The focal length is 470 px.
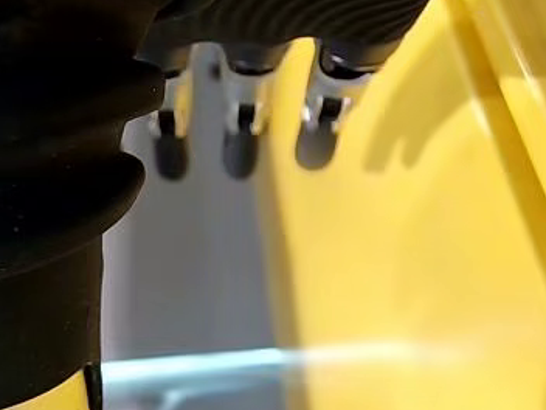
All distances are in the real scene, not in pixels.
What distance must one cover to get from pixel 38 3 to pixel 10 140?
0.015 metres

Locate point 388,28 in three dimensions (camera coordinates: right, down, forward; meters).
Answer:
(0.024, -0.038, 0.111)

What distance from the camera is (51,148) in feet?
0.173

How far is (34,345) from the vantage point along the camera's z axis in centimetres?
6.8

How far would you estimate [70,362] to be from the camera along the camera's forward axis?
0.077m

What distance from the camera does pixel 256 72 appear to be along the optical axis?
0.523 ft

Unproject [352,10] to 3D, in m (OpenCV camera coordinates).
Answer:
(0.015, -0.039, 0.100)

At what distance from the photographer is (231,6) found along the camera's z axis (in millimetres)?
93

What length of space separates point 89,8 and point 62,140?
0.016 metres

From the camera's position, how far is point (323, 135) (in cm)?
16.3

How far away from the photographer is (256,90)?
0.556ft

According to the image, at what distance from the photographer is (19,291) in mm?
61

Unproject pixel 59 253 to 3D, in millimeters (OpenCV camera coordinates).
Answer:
(-29, 7, 60)

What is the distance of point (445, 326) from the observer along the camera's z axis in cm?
23.8
